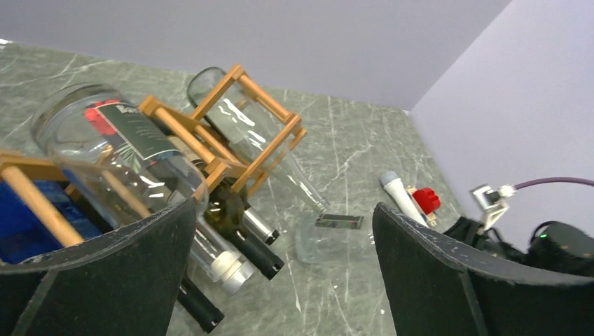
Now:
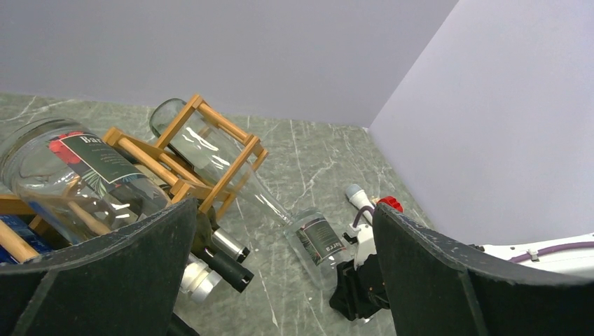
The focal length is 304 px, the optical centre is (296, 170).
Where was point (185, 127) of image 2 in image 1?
[223, 99]
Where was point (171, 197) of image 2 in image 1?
[206, 176]
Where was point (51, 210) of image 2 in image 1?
[84, 179]
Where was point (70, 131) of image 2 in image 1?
[106, 99]
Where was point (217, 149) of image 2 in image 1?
[254, 124]
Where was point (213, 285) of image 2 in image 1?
[245, 278]
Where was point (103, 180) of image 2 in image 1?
[138, 156]
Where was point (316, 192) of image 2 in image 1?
[349, 176]
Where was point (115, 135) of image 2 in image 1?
[152, 104]
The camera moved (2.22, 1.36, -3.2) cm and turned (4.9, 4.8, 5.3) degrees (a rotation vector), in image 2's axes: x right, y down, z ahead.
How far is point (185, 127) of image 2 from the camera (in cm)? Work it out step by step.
Match in image 1: (223, 99)
Lens distortion: small
Without the rotation = (223, 99) rotated by (-4.9, -4.8, -5.3) degrees = (192, 133)
Parallax in x = 192 - 185 = 7 px, too small to triangulate
Estimated depth ≈ 50.8 cm
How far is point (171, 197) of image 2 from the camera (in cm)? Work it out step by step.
Match in image 1: (206, 176)
Lens distortion: small
Without the rotation = (206, 176) rotated by (-4.9, -4.8, -5.3) degrees = (179, 212)
Parallax in y = 212 - 197 = 15 px
Pixels from centre = 212 - 170 = 42 px
Depth = (focal length * move down - pixels from centre * move ahead) / parallax = (304 * 1.36 - 42 * (-3.2)) / 15 = (413.44 - (-134.4)) / 15 = 547.84 / 15 = 36.5 cm
